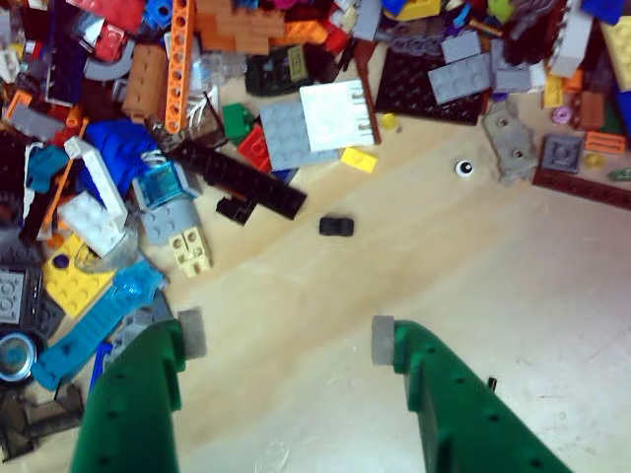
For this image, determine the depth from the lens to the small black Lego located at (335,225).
About 21.9 centimeters.
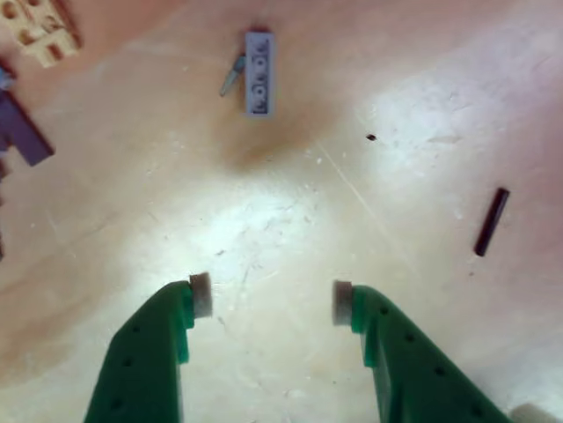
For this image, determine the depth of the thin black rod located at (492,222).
About 14.0 centimeters.
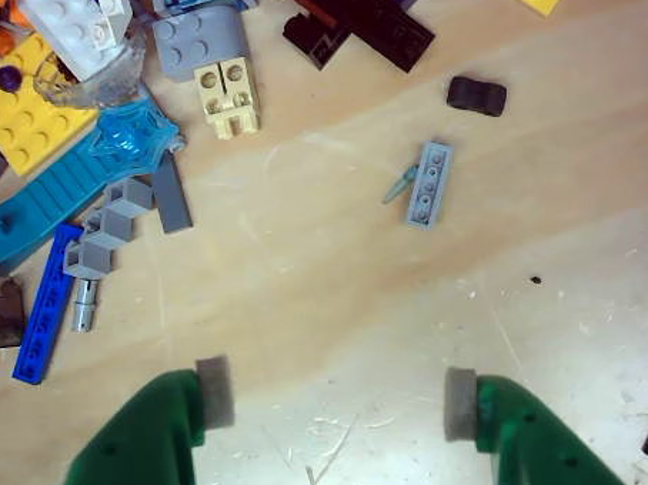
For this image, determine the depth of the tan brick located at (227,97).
About 18.7 centimeters.
